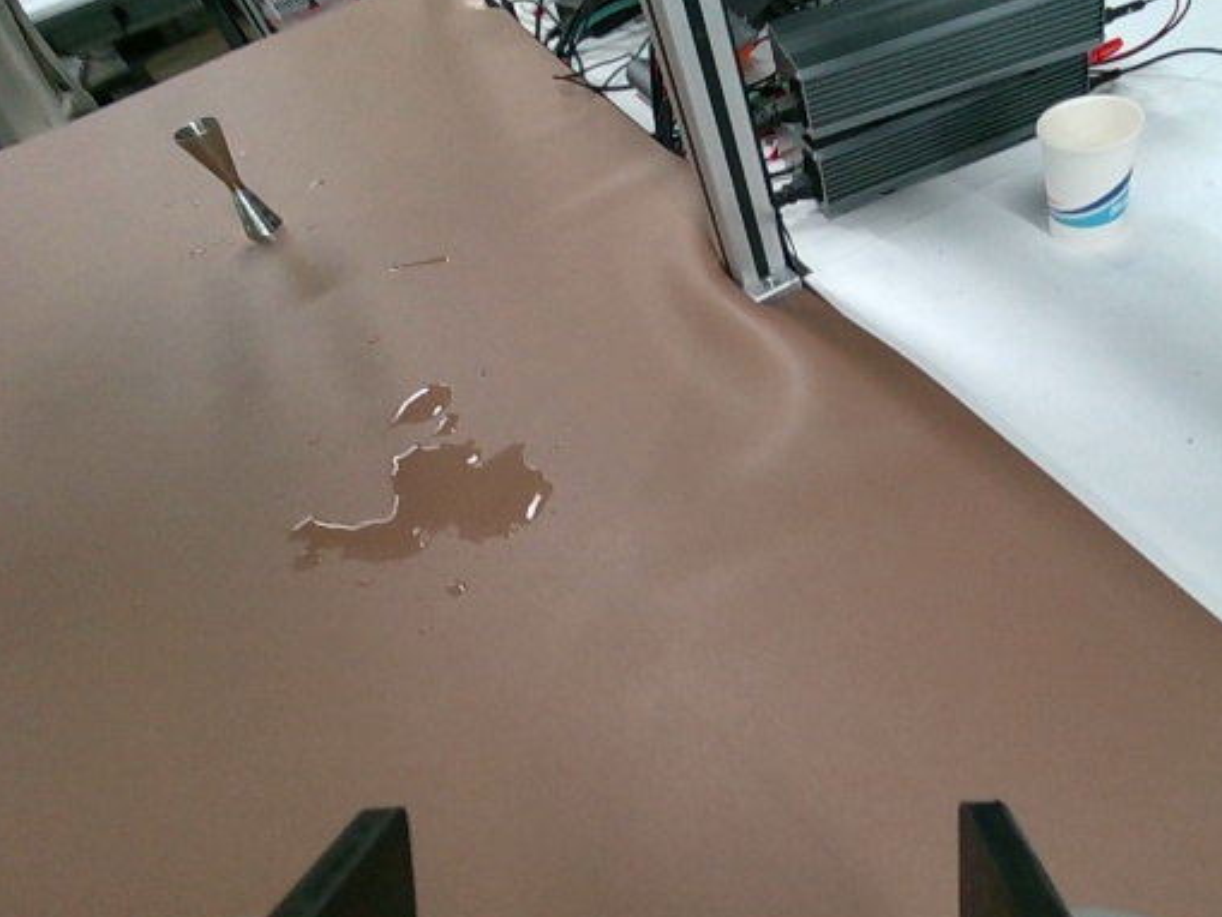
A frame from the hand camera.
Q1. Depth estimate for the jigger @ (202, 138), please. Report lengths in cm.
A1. 90.0

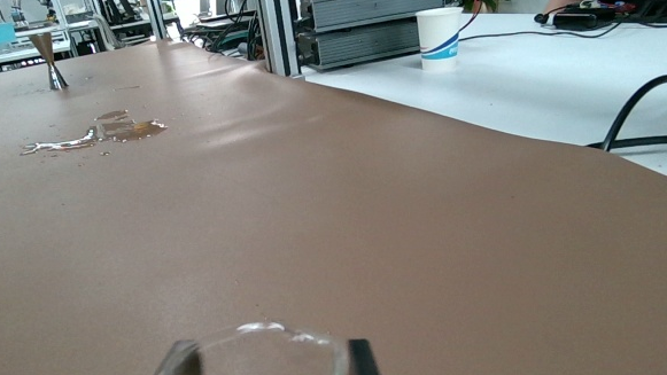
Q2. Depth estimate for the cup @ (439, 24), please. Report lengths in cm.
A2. 65.0

